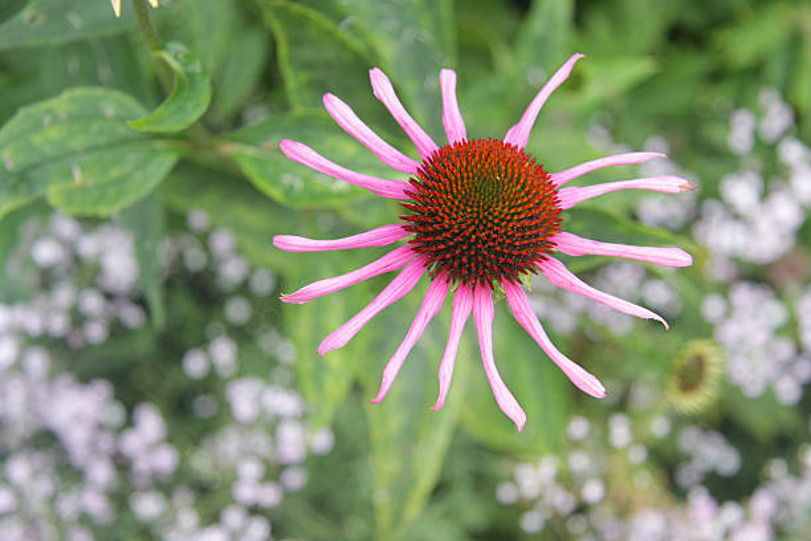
i wonder if the flower center disc @ 483,211 is wider than 0.02 m
(yes/no)
Yes.
How long do you think the pink petal @ 488,354 is, in m? Leave out the unit.
0.034
